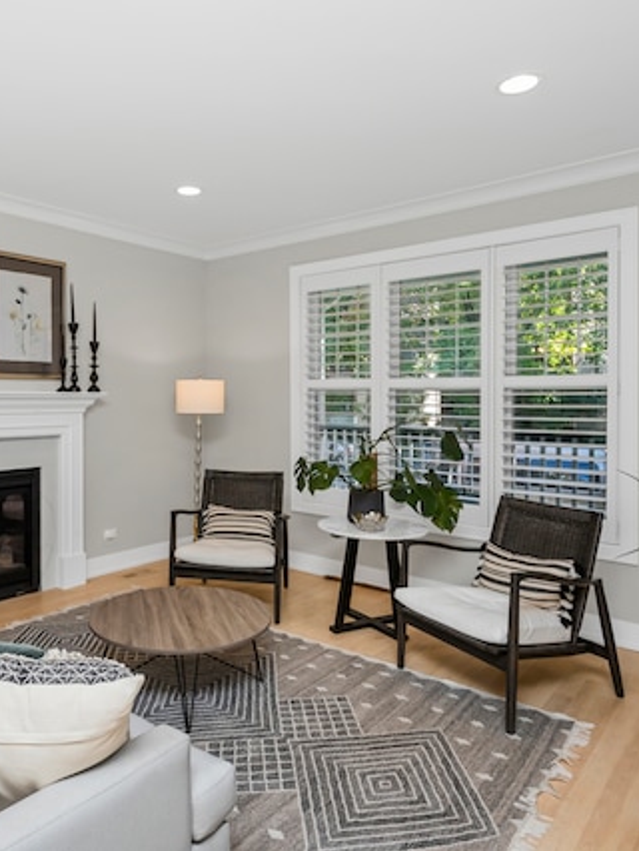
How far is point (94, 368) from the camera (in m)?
4.682
